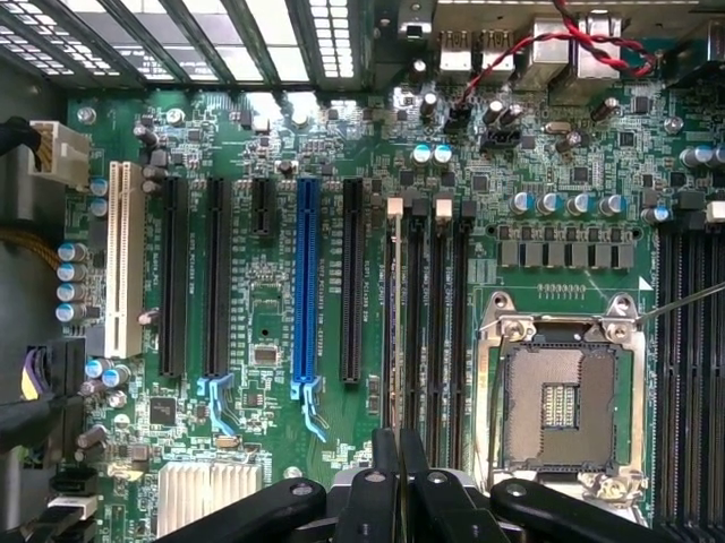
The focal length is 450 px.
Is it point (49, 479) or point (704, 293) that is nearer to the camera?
point (704, 293)

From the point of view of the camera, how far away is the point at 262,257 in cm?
20.6

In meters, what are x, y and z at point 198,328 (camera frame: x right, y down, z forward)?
(-0.075, 0.024, 0.206)

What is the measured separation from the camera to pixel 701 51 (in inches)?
7.15

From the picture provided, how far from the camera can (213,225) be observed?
20.2 cm

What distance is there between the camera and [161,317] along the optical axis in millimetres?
198

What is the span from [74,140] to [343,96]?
0.399 feet

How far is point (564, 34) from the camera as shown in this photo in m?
0.172

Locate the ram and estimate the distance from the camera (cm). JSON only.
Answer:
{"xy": [394, 318], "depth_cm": 20.1}

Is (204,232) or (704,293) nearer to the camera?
(704,293)

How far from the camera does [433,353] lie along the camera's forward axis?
203 millimetres

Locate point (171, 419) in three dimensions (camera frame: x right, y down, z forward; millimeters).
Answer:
(-88, 66, 205)

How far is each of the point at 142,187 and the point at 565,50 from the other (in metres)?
0.189

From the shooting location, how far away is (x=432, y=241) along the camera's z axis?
0.203 metres

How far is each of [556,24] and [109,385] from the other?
0.244m

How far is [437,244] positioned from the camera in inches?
7.96

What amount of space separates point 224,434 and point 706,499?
22.1cm

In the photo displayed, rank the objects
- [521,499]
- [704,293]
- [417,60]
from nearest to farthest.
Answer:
[521,499] → [704,293] → [417,60]
